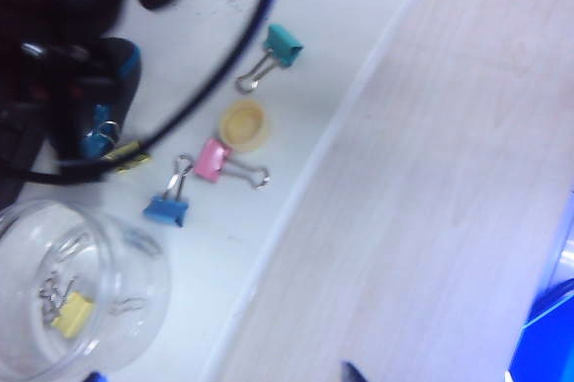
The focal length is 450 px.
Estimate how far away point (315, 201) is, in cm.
33.2
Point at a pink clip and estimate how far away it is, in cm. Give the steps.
Position in the image: (208, 167)
Opposite edges: (203, 177), (221, 142)
Size in pixels = √((221 − 203)² + (177 − 142)²) = 39 px
Real size ≈ 2.6 cm
Distance = focal length × real size ÷ size in pixels = 450 × 2.6 ÷ 39 = 30.0 cm
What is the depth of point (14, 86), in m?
0.19
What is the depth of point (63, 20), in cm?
17.3
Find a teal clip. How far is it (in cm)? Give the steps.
Position in the image: (281, 45)
Opposite edges: (253, 90), (288, 33)
Size in pixels = √((288 − 253)² + (90 − 33)²) = 67 px
Real size ≈ 4.3 cm
Distance = focal length × real size ÷ size in pixels = 450 × 4.3 ÷ 67 = 28.9 cm
